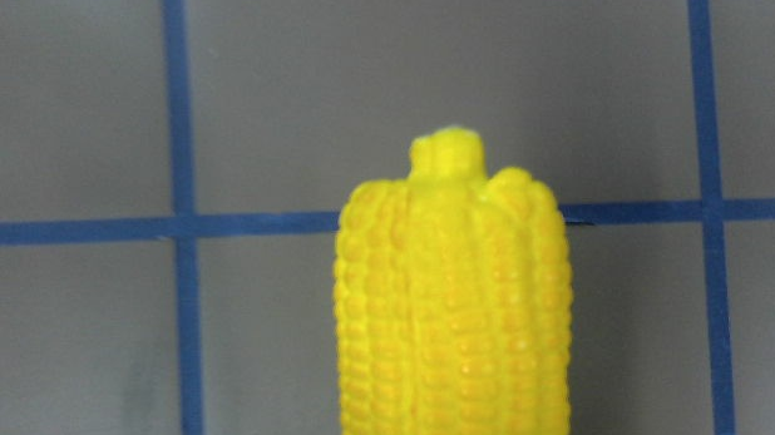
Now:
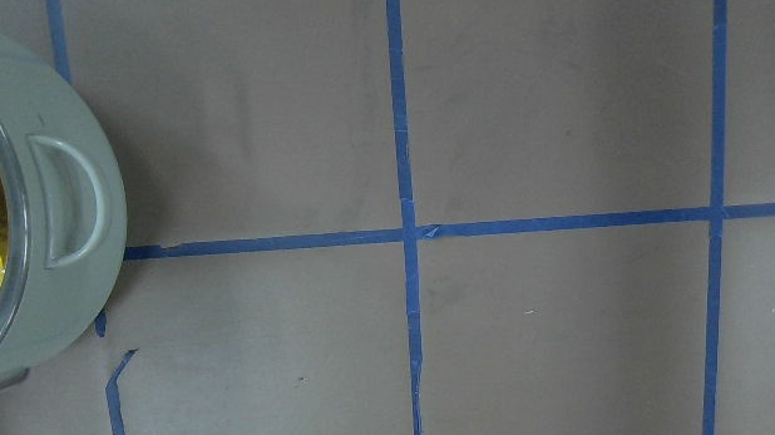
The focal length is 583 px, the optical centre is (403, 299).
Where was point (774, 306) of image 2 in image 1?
out of view
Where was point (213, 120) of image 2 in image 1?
out of view
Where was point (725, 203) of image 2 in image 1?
out of view
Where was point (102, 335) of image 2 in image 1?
out of view
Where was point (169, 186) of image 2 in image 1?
out of view
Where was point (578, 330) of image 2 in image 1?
out of view
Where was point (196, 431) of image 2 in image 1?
out of view
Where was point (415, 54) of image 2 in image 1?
out of view
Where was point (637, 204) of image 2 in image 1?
out of view
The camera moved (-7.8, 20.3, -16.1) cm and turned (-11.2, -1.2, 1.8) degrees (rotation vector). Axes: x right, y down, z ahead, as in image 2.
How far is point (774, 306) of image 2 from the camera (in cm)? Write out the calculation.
Match in image 1: out of view, so can't triangulate
Estimated depth ≈ 46.2 cm
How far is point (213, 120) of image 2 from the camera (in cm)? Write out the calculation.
Match in image 1: out of view, so can't triangulate
Estimated depth ≈ 42.6 cm
